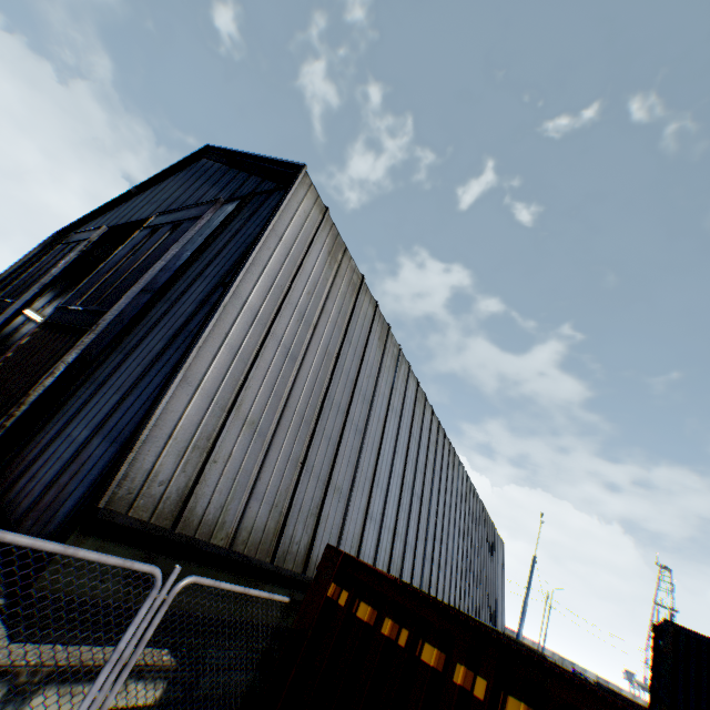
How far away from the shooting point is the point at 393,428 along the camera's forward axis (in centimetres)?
1510

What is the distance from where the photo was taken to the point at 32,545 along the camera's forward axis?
8.38 feet

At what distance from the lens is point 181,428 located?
6.40m

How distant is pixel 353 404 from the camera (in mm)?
12141

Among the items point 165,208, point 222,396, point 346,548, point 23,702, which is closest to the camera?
point 23,702

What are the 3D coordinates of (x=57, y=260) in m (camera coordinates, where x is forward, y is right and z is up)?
(18.59, -15.60, 4.97)

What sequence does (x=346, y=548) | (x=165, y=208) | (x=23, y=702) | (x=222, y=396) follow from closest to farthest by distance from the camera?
1. (x=23, y=702)
2. (x=222, y=396)
3. (x=346, y=548)
4. (x=165, y=208)

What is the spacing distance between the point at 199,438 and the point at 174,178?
18729 mm

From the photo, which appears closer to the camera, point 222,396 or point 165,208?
point 222,396

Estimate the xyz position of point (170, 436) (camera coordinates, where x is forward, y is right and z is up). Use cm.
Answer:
(620, -323, -142)

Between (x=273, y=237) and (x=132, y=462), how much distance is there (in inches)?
234

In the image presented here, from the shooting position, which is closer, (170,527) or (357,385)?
(170,527)

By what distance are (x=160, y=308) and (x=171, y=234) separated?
17.1 ft

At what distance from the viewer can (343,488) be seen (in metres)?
11.2

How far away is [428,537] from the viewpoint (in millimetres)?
18281

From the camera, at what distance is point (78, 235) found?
20531 millimetres

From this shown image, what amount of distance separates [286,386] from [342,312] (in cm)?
382

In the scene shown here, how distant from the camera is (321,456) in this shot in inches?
403

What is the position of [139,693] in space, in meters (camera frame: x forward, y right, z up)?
(5.11, -3.11, -4.88)

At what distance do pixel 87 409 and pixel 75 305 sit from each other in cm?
651

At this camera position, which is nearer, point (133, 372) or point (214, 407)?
point (214, 407)

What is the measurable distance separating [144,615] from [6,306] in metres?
20.6

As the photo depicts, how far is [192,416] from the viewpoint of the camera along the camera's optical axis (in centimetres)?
662
